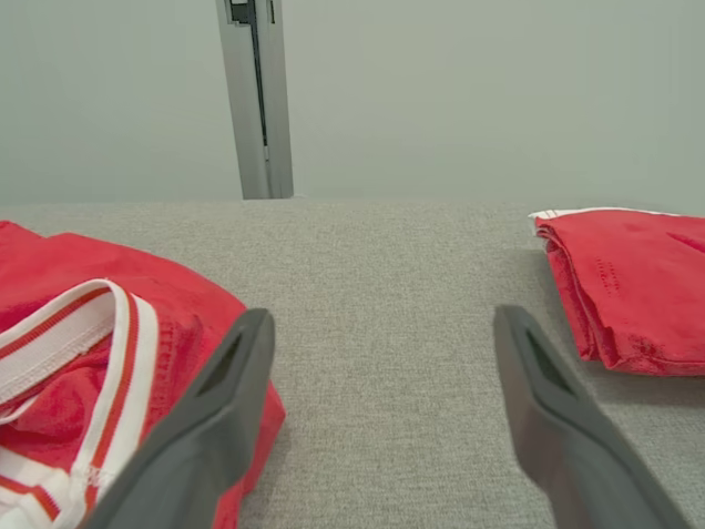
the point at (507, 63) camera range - 70 centimeters
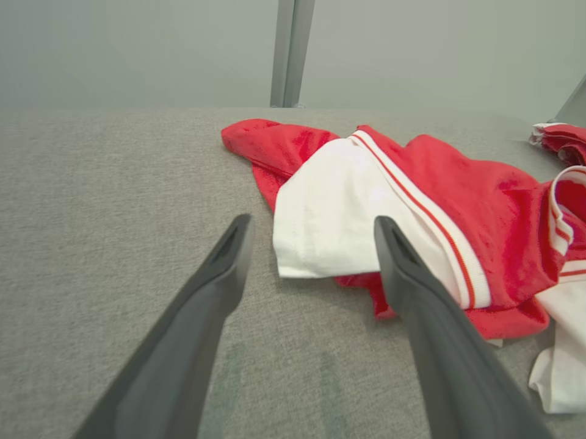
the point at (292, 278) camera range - 19 centimeters
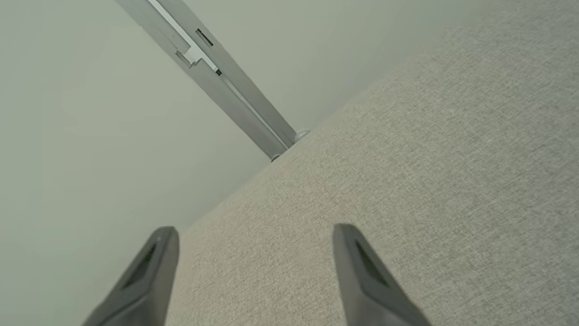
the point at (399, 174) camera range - 29 centimeters
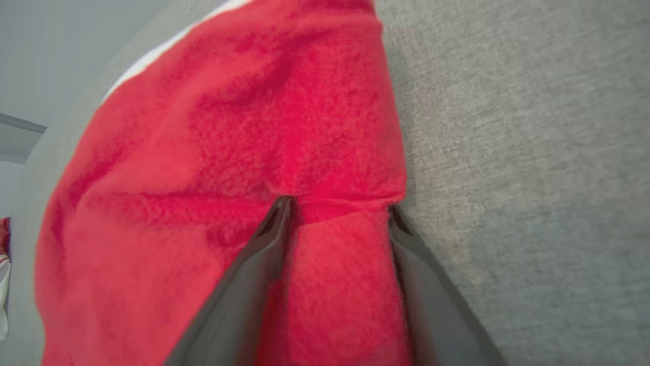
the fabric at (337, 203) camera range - 9 centimeters
